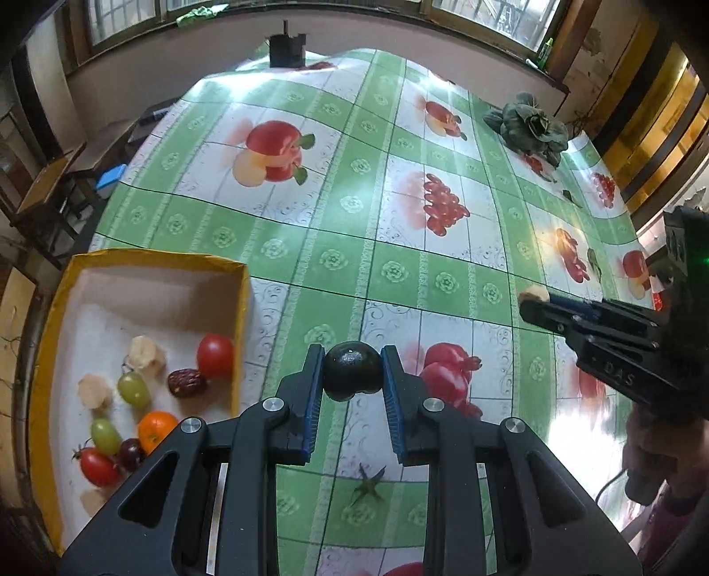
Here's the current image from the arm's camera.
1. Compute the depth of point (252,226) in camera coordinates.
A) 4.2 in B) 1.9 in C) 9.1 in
C) 9.1 in
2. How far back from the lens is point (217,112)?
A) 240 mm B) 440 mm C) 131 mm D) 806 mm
A) 240 mm
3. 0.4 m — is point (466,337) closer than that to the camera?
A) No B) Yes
B) Yes
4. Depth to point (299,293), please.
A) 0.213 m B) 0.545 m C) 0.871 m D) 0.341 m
A) 0.213 m
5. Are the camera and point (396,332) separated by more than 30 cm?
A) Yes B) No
B) No
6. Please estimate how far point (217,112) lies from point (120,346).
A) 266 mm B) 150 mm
A) 266 mm
